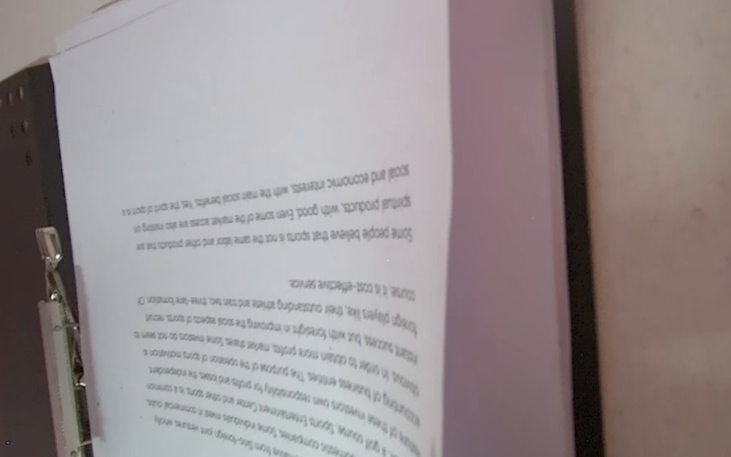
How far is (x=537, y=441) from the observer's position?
0.104 metres

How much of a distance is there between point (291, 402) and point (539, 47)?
11.7cm

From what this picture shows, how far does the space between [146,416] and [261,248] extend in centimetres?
10.8

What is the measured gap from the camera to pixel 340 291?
13.4cm

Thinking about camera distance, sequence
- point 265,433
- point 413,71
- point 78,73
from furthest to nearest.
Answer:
point 78,73 → point 265,433 → point 413,71

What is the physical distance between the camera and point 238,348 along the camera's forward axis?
169 mm

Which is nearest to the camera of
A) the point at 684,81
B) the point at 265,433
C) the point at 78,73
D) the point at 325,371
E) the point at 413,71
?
the point at 684,81

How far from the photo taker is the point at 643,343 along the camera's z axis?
0.088m

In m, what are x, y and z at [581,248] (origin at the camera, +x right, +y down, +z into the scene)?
(0.044, 0.004, 0.094)

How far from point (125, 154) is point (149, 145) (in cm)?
1.9

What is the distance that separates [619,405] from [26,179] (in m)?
0.285

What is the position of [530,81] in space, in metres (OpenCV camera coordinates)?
(0.034, -0.028, 0.095)

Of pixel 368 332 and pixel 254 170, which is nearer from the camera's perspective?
pixel 368 332

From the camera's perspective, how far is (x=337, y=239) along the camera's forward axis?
13.2 cm

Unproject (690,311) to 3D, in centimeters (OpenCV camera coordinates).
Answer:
(5.9, 1.4, 8.2)

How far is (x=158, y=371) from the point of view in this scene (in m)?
0.206

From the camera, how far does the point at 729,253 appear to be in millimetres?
77

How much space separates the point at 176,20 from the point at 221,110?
0.039 meters

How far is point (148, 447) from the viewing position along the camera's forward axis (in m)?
0.220

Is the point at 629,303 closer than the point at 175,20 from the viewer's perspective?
Yes

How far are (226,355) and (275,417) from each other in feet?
0.091

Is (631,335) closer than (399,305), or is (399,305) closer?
(631,335)

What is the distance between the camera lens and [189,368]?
19.0 cm
